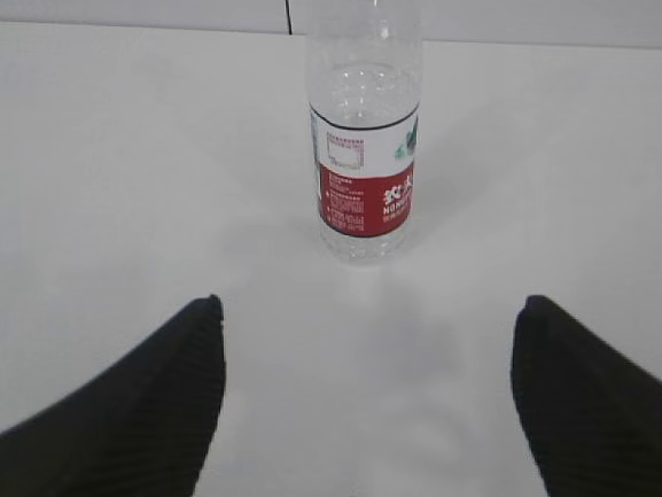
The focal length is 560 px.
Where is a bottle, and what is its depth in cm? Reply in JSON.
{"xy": [363, 40], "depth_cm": 27.1}
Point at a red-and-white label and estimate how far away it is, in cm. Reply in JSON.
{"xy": [363, 163], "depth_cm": 31.1}
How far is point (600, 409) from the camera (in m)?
0.08
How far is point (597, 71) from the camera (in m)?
0.54
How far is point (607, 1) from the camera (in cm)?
53.2
